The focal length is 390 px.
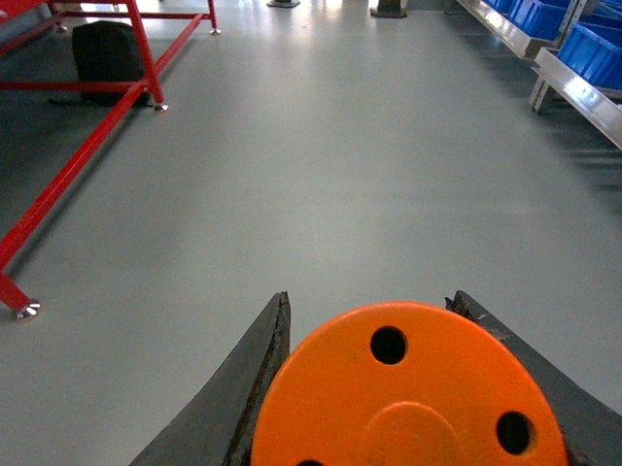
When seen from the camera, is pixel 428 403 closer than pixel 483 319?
Yes

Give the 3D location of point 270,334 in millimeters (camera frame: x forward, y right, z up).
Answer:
(82, -10, -19)

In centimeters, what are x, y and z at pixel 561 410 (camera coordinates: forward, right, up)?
(6.4, 4.0, -2.8)

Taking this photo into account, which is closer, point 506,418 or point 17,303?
point 506,418

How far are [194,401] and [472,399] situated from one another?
4.7 cm

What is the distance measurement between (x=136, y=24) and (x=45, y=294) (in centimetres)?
136.1

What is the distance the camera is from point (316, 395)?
0.061m

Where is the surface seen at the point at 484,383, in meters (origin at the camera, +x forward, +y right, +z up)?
(0.062, 0.027, -0.023)

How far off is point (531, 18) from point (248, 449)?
2619 mm

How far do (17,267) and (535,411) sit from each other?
1.684 metres

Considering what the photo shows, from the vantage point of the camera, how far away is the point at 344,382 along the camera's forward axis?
0.062m

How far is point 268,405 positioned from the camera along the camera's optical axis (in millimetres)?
61

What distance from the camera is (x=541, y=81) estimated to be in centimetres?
212.4

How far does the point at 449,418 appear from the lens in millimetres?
60

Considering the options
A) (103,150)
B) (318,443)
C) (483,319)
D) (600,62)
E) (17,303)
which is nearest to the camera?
(318,443)

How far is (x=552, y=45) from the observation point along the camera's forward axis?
2.024 metres

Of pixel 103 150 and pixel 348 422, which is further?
pixel 103 150

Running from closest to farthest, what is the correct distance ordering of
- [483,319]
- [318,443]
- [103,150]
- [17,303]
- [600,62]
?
[318,443] < [483,319] < [17,303] < [600,62] < [103,150]

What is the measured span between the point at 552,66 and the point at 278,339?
224.3 centimetres

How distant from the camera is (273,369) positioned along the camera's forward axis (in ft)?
0.252

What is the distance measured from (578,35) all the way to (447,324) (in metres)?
2.201

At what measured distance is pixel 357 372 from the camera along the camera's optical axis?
0.207 ft

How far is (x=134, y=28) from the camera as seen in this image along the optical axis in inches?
73.89
